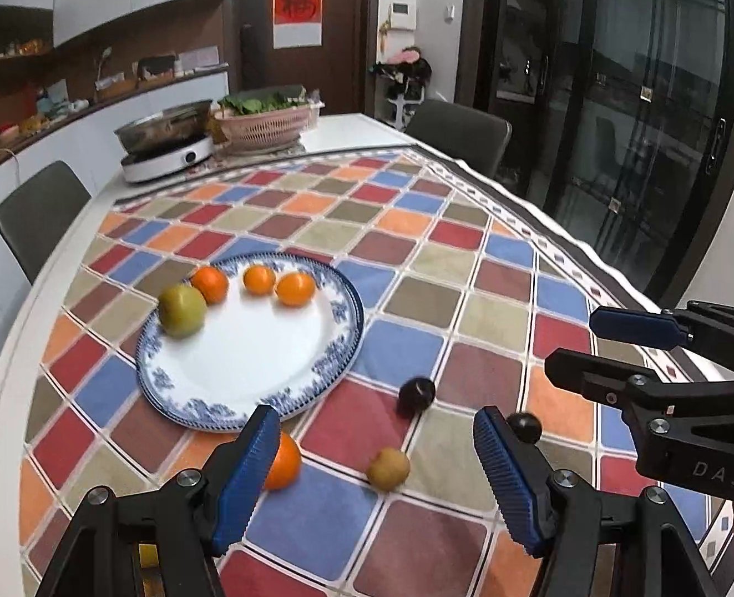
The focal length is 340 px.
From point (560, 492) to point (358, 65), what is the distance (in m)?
2.570

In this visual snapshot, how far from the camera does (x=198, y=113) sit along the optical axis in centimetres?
61.4

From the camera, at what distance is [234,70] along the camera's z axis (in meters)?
1.616

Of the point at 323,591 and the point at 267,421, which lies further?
the point at 323,591

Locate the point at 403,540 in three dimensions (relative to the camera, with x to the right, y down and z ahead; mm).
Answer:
(21, 145, 168)

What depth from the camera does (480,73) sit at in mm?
1585

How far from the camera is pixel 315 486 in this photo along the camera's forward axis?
7.70 inches

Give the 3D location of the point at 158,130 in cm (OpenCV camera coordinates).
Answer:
(-45.5, -37.5, 58.2)

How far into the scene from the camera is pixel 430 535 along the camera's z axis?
170mm

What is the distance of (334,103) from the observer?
7.093 feet

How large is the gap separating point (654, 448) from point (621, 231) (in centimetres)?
141.8

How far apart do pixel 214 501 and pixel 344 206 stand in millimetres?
471

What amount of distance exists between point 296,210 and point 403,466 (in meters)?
0.397

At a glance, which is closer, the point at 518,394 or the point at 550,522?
the point at 550,522

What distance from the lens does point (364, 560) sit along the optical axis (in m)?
0.159

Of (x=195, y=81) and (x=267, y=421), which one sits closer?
(x=267, y=421)

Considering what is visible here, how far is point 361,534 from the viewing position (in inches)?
6.76
